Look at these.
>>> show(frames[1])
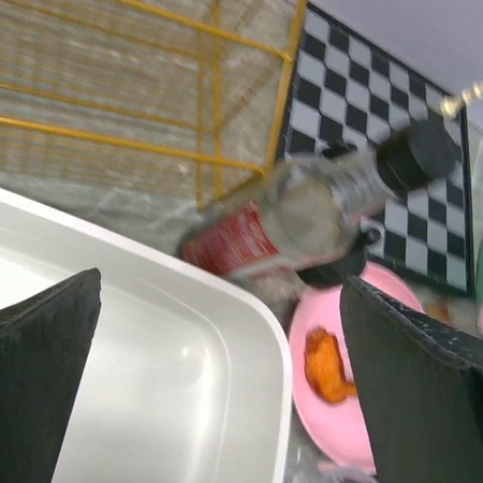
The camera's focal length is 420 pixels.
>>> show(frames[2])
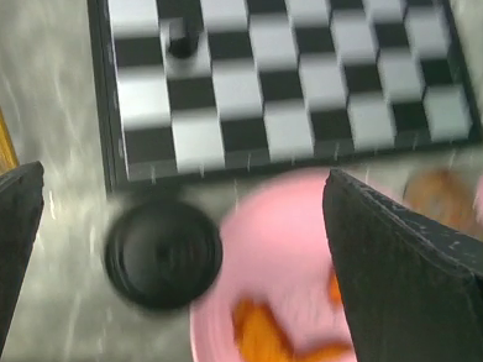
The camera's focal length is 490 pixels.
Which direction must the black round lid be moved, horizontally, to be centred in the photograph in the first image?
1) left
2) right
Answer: 1)
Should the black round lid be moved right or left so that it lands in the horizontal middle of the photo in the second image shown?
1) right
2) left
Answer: 1)
